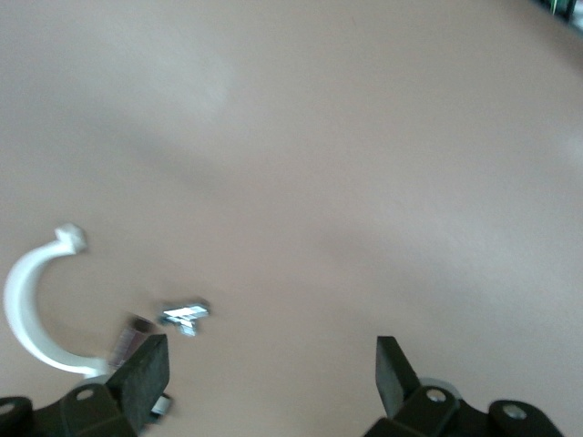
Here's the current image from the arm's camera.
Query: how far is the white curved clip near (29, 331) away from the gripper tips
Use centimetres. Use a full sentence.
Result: Distance from the claw tips to the white curved clip near (29, 331) is estimated at 42.6 cm.
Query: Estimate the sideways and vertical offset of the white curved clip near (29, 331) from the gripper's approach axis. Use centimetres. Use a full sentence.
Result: The in-plane displacement from the gripper axis to the white curved clip near (29, 331) amounts to 32.0 cm to the left and 9.8 cm down.
